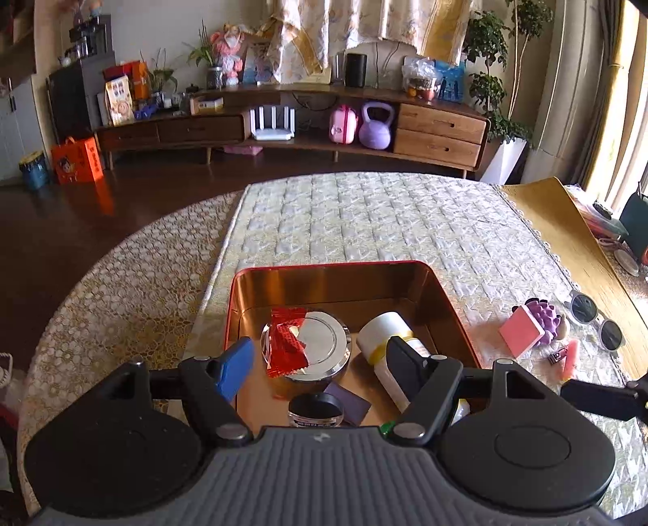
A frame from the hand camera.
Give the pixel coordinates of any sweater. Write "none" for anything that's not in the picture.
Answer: none
Where in the image do you see a pink block, and how far from the camera (in meters)? Write "none" for anything that's not in the picture.
Answer: (522, 330), 0.264 meters
Judging by depth only, is pixel (355, 33) nearer to the viewer than pixel (220, 162)? (Y/N)
Answer: Y.
How much distance separates the camera from the round silver tin at (319, 344)? Write "none" for anything that's not in the picture.
Answer: Approx. 0.244 meters.
Give me the direct distance from pixel (440, 223) to pixel (82, 195).
Answer: Approx. 2.105 meters.
